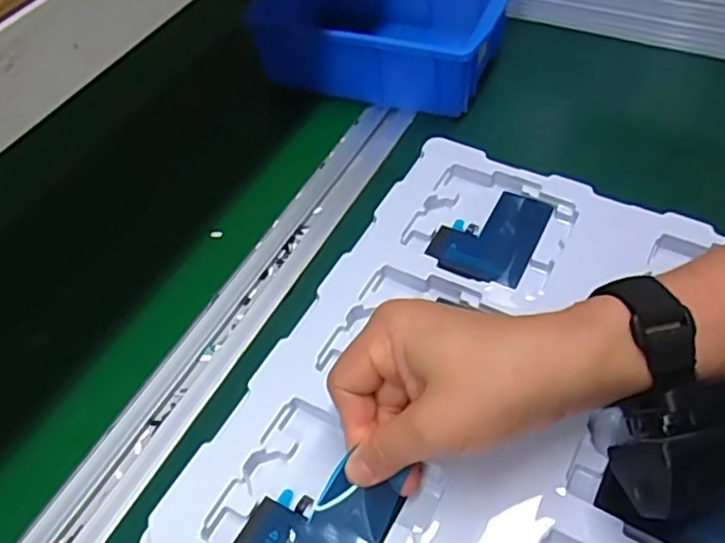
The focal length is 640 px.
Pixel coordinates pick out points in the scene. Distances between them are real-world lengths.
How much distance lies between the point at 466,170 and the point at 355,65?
13.6cm

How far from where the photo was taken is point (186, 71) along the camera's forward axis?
736 mm

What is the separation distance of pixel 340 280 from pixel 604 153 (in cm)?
36.2

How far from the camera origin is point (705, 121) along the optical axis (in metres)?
0.569

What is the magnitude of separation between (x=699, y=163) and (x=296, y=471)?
0.479 metres

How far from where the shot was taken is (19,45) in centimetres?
24.0

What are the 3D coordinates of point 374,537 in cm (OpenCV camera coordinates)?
(0.5, 12.2, 29.2)

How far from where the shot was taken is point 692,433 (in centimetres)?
25.5

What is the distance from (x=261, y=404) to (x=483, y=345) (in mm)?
128

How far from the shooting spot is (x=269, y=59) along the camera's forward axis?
54.2 centimetres

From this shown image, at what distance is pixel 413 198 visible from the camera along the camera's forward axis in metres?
0.421

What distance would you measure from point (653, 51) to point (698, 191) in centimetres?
13.8

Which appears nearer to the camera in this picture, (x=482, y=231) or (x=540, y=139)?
(x=482, y=231)

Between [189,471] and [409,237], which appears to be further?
[409,237]

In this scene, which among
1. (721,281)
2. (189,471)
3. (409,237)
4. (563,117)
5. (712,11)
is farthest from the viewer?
(563,117)

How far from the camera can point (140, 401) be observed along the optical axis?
1.240ft

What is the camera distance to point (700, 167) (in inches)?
23.16

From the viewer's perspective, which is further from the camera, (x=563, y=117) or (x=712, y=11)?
(x=563, y=117)

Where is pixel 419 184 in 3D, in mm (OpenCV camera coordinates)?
(39, -58, 430)

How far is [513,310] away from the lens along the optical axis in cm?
36.6

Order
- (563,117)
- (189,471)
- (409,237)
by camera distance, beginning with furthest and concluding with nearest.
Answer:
(563,117)
(409,237)
(189,471)

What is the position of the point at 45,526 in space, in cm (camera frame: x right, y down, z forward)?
(-16.8, 13.5, 33.9)

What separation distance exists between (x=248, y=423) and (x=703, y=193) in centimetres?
49.2
